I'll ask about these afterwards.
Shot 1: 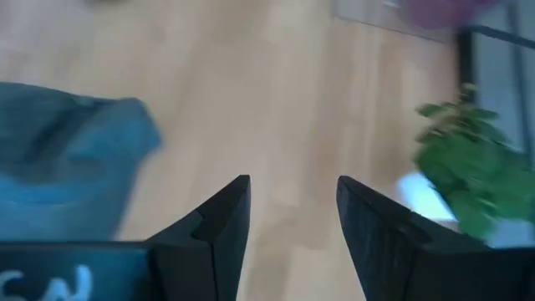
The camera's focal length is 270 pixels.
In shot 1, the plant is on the right.
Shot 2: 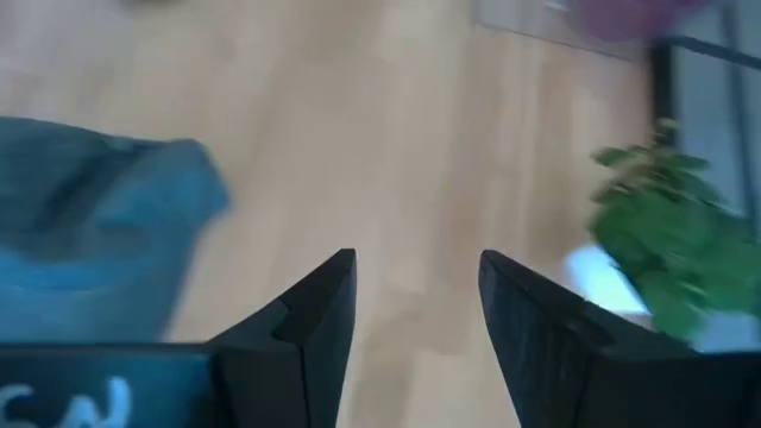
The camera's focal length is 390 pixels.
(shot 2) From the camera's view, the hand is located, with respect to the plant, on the left.
